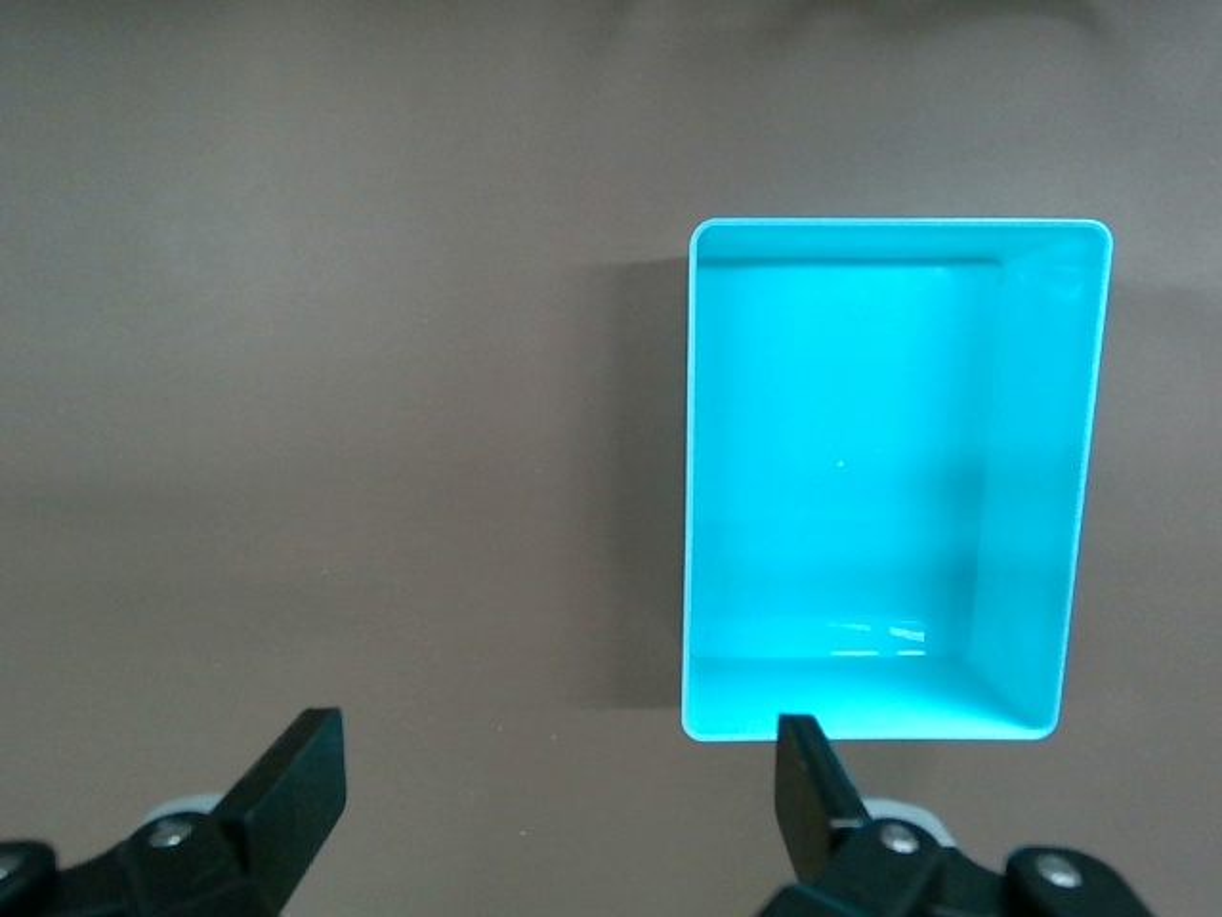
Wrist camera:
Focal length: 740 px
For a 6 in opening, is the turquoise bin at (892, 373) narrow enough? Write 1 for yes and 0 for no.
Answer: 0
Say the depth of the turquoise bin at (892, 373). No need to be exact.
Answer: About 21 in.
